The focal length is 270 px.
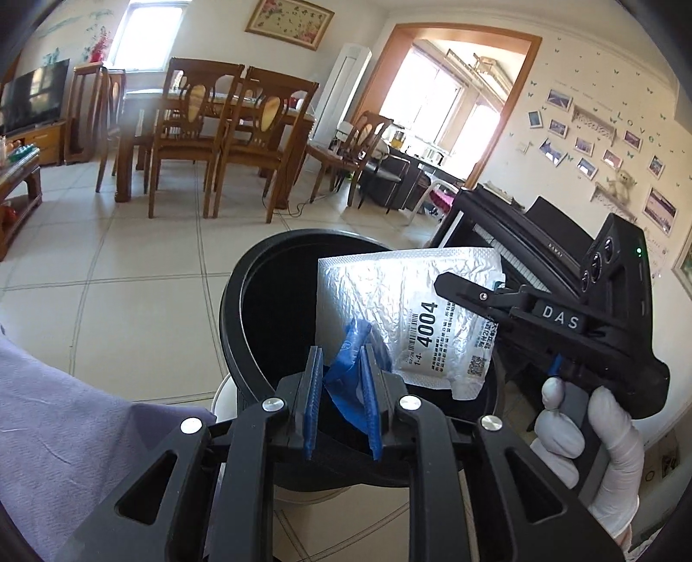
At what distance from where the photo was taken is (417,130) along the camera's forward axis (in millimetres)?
3652

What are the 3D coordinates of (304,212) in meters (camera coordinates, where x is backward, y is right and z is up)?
(-2.084, -0.295, 0.625)

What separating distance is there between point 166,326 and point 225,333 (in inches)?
37.13

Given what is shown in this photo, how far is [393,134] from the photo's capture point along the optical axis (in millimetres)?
2657

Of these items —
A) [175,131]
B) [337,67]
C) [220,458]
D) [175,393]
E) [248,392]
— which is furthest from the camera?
[337,67]

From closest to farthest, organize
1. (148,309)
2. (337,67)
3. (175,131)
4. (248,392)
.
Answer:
(248,392)
(148,309)
(175,131)
(337,67)

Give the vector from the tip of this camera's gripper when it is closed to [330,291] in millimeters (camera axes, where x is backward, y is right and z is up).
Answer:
(-63, -7, 34)

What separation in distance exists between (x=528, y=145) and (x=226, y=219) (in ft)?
7.091

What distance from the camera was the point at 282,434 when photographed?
0.068m

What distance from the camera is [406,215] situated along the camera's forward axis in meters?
3.105

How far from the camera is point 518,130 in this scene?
1.391 m

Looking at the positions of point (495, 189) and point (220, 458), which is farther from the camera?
point (495, 189)

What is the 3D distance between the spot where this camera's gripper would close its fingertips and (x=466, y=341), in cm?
8.9

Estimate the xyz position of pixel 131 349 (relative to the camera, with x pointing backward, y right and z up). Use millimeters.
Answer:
(-718, -743, -213)

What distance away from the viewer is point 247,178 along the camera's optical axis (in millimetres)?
2224

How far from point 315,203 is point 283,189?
454mm

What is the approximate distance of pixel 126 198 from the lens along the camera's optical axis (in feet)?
4.327

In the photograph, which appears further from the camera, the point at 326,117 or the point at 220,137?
the point at 326,117

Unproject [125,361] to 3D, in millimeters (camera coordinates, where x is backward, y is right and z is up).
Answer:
(-674, -743, -247)

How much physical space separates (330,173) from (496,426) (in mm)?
3175

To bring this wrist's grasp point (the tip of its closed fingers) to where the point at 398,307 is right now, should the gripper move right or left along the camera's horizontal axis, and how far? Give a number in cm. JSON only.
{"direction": "right", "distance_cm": 3.9}

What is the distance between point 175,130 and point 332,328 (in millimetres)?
1774

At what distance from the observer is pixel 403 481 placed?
0.112m

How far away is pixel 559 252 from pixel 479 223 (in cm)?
51.7

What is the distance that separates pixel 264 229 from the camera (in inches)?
65.42

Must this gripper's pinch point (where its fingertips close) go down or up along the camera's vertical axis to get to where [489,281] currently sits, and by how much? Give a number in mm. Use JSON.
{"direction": "up", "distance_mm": 40}
